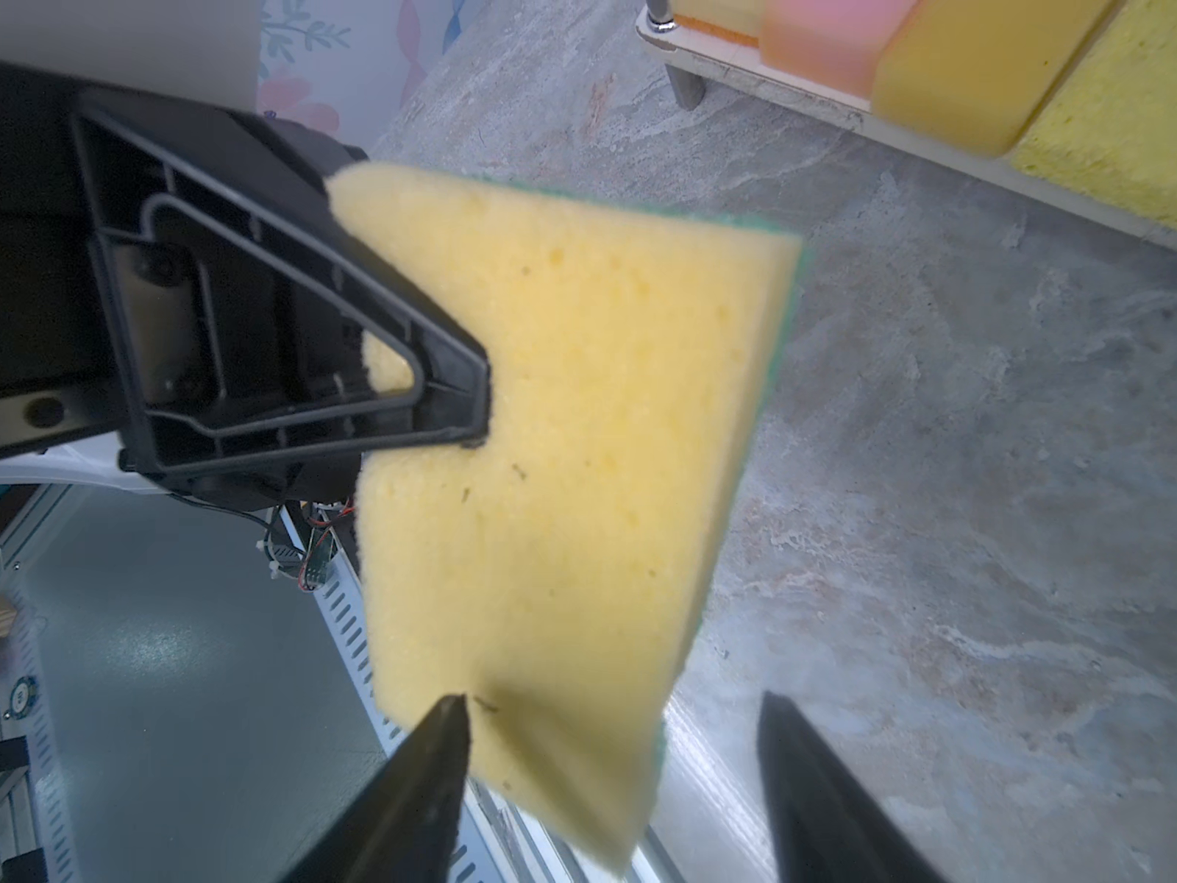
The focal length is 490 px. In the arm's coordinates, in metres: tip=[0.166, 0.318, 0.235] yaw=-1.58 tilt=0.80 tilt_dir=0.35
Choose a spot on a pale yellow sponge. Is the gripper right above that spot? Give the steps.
Pale yellow sponge: at (1176, 108)
Going straight down, the gripper lands at: (734, 630)
Error right in the image ≈ 0.199 m
Error up in the image ≈ 0.199 m
Image right, in the arm's axes = (cos(yaw), sin(yaw)) = (cos(-1.58), sin(-1.58)) = (-0.009, -1.000)
Image up, in the arm's axes = (-sin(yaw), cos(yaw)) = (1.000, -0.009)
Move = error right × image right + error up × image up = 0.199 × (-0.009, -1.000) + 0.199 × (1.000, -0.009) = (0.197, -0.201) m
Goal = tip + move = (0.166, 0.318) + (0.197, -0.201) = (0.363, 0.117) m
Distance to move = √(0.197² + (-0.201)²) = 0.281 m
Lined up (within 0.02 m)? 0.281 ≥ 0.02, so no
